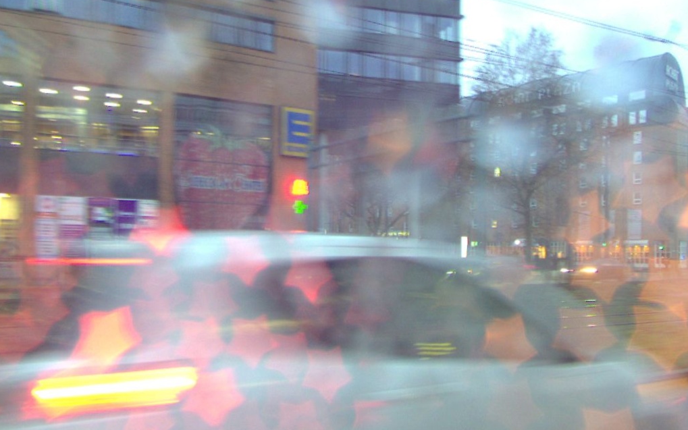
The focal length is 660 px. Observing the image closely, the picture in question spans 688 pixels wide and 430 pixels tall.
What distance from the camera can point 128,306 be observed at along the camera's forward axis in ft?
7.17

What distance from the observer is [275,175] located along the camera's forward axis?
139 feet

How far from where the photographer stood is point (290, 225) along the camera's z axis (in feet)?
141

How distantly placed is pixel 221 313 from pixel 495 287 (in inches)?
43.9

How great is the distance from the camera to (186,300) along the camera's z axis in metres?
2.29

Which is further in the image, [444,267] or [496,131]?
[496,131]

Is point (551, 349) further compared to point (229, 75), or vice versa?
point (229, 75)

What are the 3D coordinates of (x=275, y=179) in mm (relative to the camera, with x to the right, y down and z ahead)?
(-4495, -2149, 42478)

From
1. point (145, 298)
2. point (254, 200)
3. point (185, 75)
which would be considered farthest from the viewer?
point (254, 200)

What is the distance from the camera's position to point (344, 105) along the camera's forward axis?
159 feet

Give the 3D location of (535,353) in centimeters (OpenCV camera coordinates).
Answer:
(86, 61, 315)

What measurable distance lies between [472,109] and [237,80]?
2239 centimetres

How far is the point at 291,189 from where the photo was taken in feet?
142

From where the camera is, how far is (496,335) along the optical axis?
283 centimetres

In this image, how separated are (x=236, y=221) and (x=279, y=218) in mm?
2959

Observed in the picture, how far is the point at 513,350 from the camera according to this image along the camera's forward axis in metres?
3.10

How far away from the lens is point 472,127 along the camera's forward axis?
27431mm

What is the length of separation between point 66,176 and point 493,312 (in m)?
36.3

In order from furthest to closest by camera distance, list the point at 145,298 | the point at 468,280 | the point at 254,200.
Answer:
the point at 254,200, the point at 468,280, the point at 145,298

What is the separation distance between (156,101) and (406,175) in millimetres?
20728

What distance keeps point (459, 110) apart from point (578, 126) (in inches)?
1180

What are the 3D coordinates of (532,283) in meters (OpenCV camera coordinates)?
(0.87, 0.31, 3.24)

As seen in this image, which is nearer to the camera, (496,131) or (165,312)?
(165,312)
